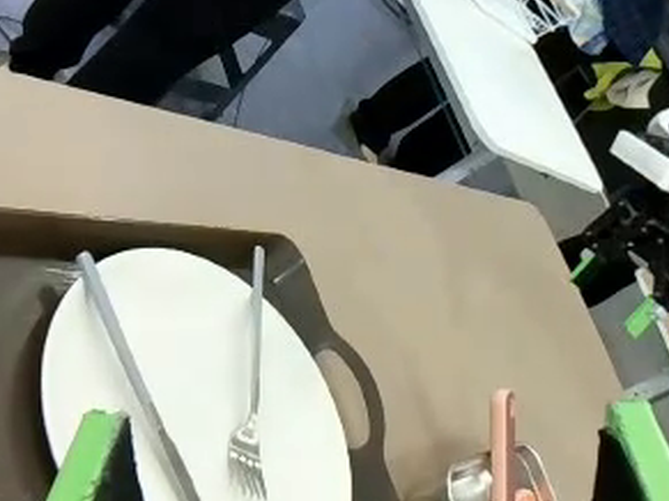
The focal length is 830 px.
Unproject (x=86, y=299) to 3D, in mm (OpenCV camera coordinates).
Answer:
(-153, 32, 502)

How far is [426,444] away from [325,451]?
0.554 ft

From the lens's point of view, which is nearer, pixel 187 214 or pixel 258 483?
pixel 258 483

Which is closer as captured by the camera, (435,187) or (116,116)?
(116,116)

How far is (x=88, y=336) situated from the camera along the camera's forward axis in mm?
493

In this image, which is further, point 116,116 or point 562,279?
point 562,279

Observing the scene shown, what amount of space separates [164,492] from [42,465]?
0.078 metres

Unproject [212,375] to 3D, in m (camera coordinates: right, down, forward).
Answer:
(-0.084, 0.087, 0.568)

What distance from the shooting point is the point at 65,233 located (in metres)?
0.513

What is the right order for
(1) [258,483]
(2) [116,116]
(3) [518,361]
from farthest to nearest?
(3) [518,361] > (2) [116,116] > (1) [258,483]

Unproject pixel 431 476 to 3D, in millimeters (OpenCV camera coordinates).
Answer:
(85, 203, 725)

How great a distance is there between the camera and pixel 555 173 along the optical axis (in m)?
1.511

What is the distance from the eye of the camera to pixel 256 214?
0.718 metres

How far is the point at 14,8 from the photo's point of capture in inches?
70.72

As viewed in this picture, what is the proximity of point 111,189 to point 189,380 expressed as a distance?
0.511ft

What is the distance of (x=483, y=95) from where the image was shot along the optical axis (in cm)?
138.9

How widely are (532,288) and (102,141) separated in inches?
27.00

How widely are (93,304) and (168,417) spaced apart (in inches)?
3.41

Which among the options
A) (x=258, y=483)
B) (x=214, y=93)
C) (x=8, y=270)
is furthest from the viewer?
(x=214, y=93)

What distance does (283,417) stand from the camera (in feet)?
1.959

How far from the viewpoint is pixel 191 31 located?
121.1cm

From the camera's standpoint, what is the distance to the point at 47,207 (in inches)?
21.26

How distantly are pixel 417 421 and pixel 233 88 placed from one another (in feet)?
5.461
